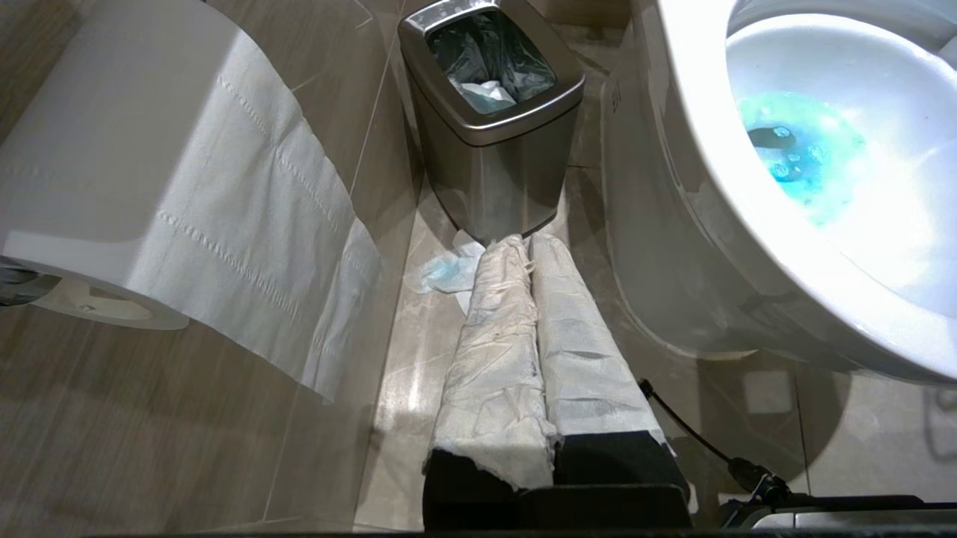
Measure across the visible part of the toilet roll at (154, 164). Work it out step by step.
True size ≈ 17.3 cm
Edges: (19, 120), (368, 233)
Size in the image = √((368 - 19)² + (233 - 120)²) = 367 px
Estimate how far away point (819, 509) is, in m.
0.422
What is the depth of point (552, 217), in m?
0.840
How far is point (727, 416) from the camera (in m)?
0.705
